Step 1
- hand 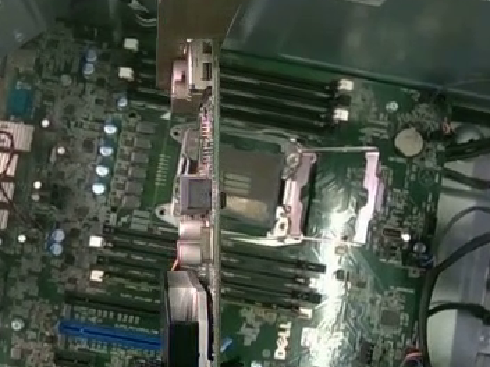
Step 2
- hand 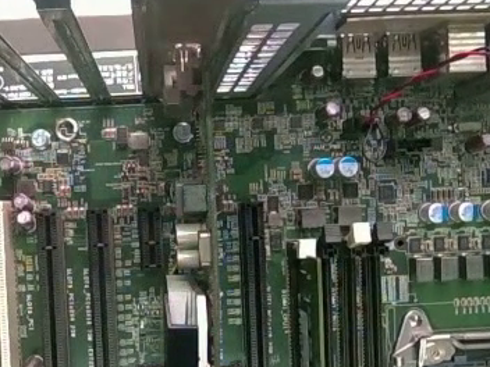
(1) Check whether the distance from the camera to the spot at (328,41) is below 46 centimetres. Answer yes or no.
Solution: Yes.
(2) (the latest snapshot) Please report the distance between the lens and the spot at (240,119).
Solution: The camera is 23 centimetres from the spot at (240,119).
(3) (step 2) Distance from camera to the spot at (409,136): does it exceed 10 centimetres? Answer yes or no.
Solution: Yes.
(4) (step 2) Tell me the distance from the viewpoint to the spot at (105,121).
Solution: 22 centimetres, roughly.
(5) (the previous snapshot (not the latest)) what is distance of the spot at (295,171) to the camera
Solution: Roughly 38 centimetres from the viewpoint.
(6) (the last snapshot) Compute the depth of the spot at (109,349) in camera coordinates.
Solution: Estimated at 22 centimetres.
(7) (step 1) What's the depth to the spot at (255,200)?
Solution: Close to 38 centimetres.
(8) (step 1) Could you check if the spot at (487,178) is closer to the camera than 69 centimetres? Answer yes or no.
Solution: Yes.
